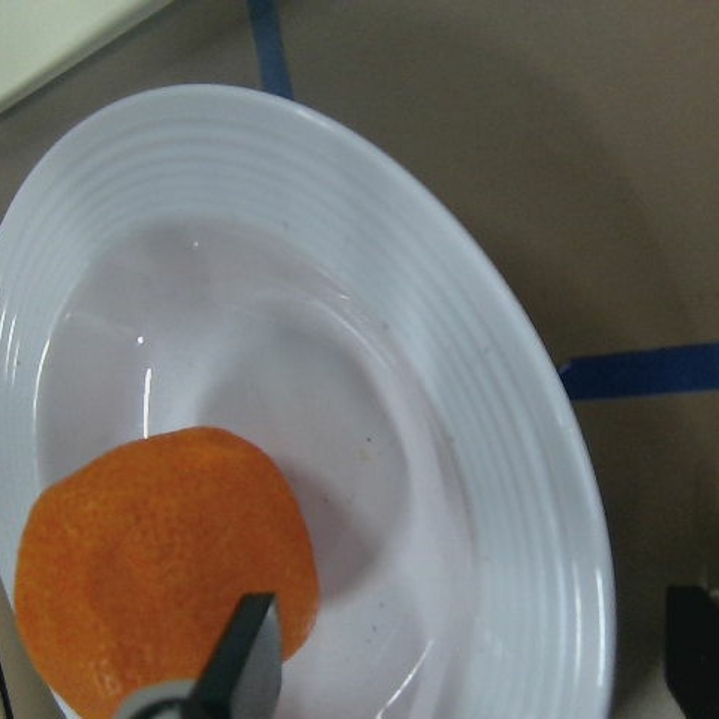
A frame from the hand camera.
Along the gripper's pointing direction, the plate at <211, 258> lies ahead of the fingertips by 3.5 cm.
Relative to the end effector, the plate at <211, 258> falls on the left.
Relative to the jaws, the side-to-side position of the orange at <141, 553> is 7.4 cm to the left.
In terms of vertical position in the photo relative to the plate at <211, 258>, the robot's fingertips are further down.
